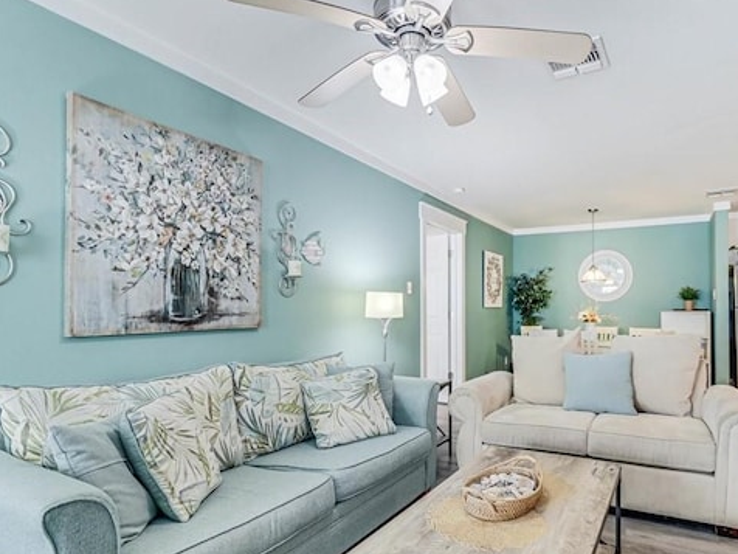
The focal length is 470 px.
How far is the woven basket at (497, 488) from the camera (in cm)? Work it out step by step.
Endpoints: (462, 489), (542, 489)
Actual size ~ 27.2 cm
Size in pixels = 542 - 462 = 80 px
Depth = focal length * actual size / size in pixels = 470 * 27.2 / 80 = 159.8 cm
